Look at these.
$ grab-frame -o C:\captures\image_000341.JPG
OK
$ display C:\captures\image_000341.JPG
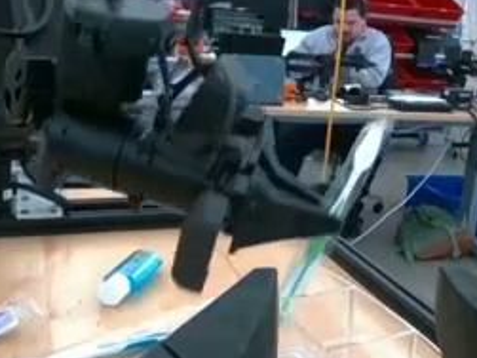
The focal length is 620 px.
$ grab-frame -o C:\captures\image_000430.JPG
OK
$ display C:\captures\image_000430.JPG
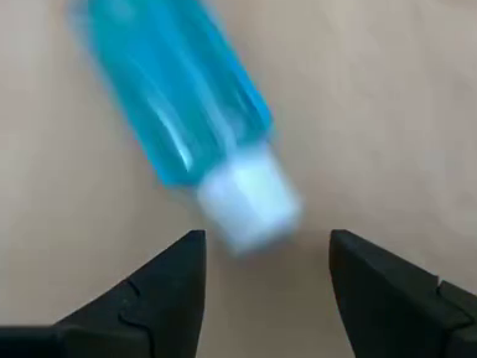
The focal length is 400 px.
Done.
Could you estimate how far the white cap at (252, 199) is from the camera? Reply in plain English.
Roughly 103 millimetres.

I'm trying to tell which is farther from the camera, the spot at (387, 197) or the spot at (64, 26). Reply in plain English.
The spot at (64, 26) is the more distant one.

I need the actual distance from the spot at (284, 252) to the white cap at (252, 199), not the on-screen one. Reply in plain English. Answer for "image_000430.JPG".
I'd say 27 millimetres.

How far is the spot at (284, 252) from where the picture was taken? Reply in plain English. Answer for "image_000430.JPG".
I'd say 121 millimetres.

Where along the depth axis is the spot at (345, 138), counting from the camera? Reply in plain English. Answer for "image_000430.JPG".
124 millimetres, roughly.

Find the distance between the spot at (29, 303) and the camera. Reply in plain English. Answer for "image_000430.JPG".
130 millimetres, roughly.

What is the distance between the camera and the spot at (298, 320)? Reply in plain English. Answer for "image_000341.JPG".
544 millimetres, roughly.

